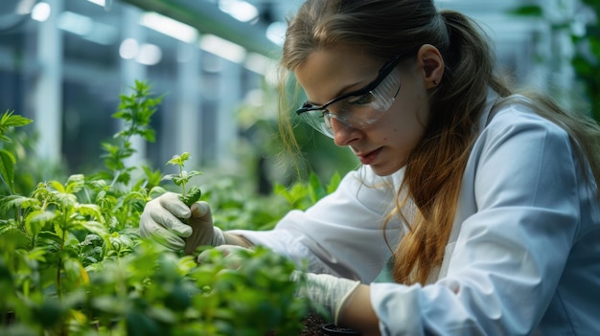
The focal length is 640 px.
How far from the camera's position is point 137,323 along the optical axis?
58 centimetres

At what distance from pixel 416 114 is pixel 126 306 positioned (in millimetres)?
812

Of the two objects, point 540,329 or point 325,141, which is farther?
point 325,141

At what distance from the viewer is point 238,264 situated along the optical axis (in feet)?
3.80

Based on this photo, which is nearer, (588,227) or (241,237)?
(588,227)

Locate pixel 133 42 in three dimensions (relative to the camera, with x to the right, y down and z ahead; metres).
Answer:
(-1.67, -1.26, 6.43)

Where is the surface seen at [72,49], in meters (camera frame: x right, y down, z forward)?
(-2.09, -1.09, 5.86)

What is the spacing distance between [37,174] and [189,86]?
6.03 meters

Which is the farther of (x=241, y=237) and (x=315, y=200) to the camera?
(x=315, y=200)

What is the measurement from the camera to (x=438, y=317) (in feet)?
2.89

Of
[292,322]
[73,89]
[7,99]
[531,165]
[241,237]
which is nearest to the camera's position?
[292,322]

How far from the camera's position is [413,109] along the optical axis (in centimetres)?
127

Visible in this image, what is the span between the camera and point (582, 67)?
4070 millimetres

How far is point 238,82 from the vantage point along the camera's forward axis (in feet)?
31.3

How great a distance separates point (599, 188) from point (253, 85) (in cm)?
886

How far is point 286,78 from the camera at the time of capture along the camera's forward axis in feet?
4.81

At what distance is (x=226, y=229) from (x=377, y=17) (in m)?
0.77

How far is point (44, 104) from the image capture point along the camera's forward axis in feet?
16.1

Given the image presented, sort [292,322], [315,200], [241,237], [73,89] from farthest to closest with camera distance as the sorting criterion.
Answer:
[73,89] > [315,200] > [241,237] > [292,322]

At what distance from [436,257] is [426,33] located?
448mm

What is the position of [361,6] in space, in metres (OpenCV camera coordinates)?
(0.12, -0.32, 1.25)

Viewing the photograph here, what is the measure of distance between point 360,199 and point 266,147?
13.7 feet

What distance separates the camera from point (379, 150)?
1.27 m
